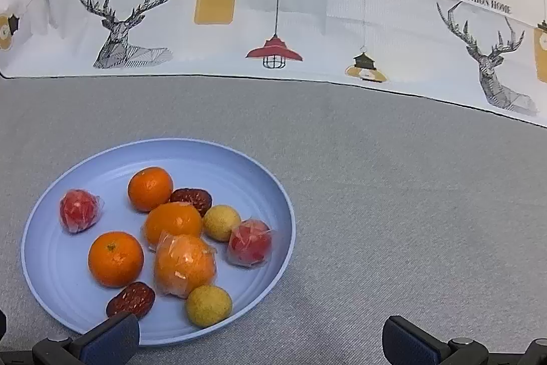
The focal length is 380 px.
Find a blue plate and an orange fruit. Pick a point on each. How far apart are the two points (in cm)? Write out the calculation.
Blue plate: pixel (59, 278), depth ≈ 23.8 cm
Orange fruit: pixel (115, 253), depth ≈ 22.5 cm
Offset across the image ≈ 5.5 cm
Depth offset = 23.8 - 22.5 = 1.3 cm
Total distance = √(offset across the image² + depth offset²) = √(5.5² + 1.3²) = 5.7 cm
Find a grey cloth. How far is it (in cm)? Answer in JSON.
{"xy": [497, 230], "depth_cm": 30.2}
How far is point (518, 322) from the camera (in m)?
0.232
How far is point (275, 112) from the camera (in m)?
0.414
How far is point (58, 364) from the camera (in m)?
0.075
